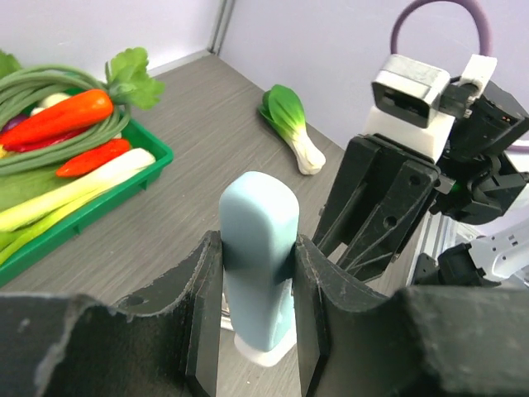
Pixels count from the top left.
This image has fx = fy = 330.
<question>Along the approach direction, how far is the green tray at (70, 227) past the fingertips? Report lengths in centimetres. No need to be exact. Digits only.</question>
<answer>16</answer>
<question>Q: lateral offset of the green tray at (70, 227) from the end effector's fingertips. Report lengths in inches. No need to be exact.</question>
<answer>left by 10</answer>
